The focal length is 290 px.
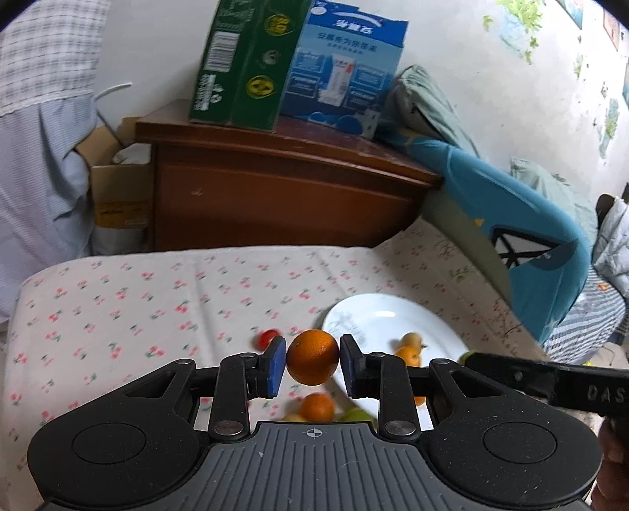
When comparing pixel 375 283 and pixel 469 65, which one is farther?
pixel 469 65

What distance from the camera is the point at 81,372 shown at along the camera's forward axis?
0.631 feet

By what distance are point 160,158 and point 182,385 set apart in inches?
14.06

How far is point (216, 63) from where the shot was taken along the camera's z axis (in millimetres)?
278

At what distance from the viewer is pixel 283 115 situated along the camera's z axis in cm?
58.9

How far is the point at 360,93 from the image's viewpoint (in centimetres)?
54.3

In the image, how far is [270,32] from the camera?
266mm

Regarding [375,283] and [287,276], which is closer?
[287,276]

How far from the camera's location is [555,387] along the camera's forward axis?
3.84 inches

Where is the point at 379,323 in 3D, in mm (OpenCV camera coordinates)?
(83, 68, 369)

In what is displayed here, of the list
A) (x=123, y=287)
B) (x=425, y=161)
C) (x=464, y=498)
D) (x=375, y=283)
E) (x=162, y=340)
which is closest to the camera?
(x=464, y=498)

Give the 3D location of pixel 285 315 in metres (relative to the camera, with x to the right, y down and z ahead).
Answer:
(-0.034, 0.052, 0.338)

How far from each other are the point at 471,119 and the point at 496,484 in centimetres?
112.0

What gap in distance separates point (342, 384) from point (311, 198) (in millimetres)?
285

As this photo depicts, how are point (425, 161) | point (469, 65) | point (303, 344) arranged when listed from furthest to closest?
point (469, 65), point (425, 161), point (303, 344)

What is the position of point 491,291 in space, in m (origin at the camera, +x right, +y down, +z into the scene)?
(0.256, 0.030, 0.372)

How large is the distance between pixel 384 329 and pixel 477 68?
0.990 m

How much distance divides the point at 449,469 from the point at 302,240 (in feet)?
1.498

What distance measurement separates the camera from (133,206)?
1.569ft

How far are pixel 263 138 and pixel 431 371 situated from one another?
0.345m

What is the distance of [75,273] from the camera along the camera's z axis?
0.269m

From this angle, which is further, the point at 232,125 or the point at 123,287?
the point at 232,125

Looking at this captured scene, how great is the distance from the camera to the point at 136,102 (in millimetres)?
570
